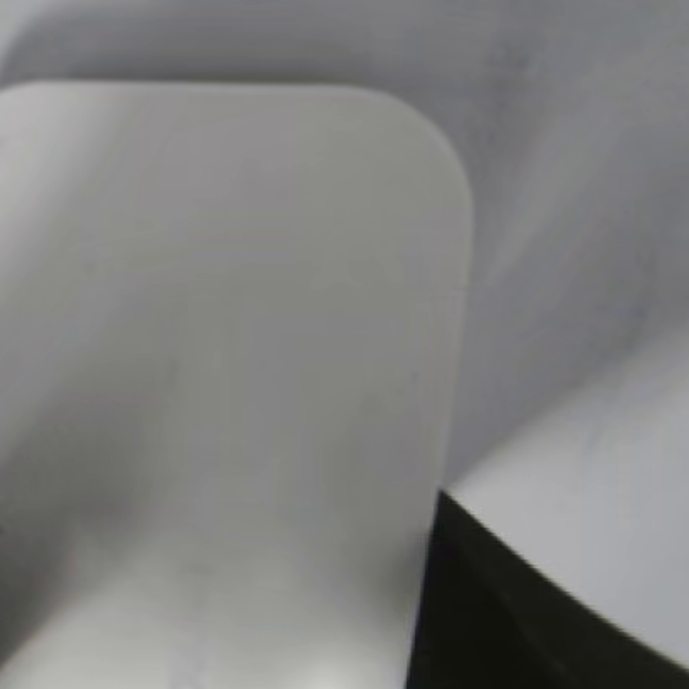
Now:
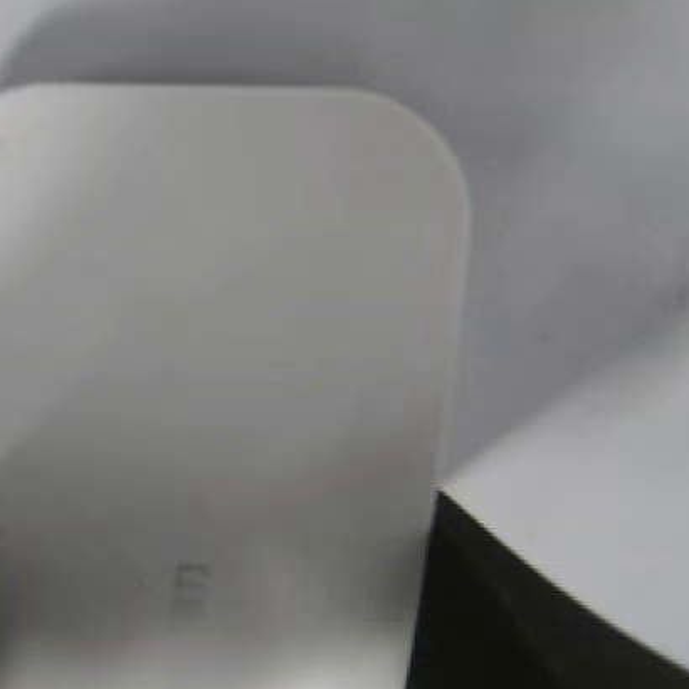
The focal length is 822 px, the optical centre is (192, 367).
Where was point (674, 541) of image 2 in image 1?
[531, 515]
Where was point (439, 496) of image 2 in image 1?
on the gripper
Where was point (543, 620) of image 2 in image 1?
on the gripper
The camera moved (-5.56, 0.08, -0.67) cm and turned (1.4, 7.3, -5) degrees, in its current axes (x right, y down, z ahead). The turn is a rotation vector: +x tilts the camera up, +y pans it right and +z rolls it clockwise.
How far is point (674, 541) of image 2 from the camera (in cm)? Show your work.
Match in image 1: (531, 515)
Lens distortion: small
With the camera's turn undone = (531, 515) rotated by (-1.4, -7.3, 5) degrees = (401, 553)
Shift in x = 401 - 674 = -273 px
Pixels from centre = 401 - 192 = 209 px
Depth = (focal length · move right - pixels from centre · move ahead) / shift = (822 · (-5.56) - 209 · (-0.67)) / (-273) = (-4570.32 - (-140.03)) / (-273) = -4430.29 / (-273) = 16.2 cm
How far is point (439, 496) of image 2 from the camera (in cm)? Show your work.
Match in image 1: it moves with the camera, so can't triangulate
Depth by eye ≈ 11.3 cm
